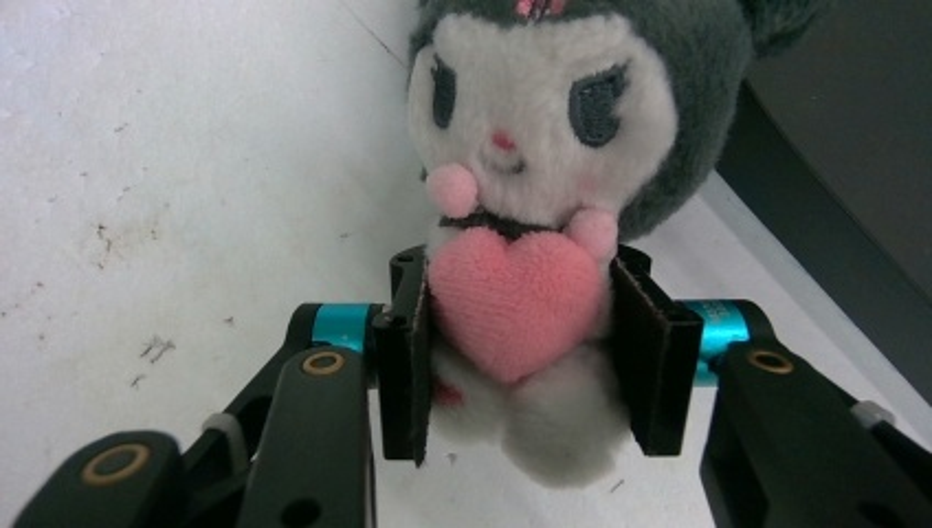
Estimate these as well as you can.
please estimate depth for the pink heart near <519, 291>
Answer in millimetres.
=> 80 millimetres
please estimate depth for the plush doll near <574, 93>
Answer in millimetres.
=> 74 millimetres
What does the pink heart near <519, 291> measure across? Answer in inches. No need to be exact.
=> 1 inch
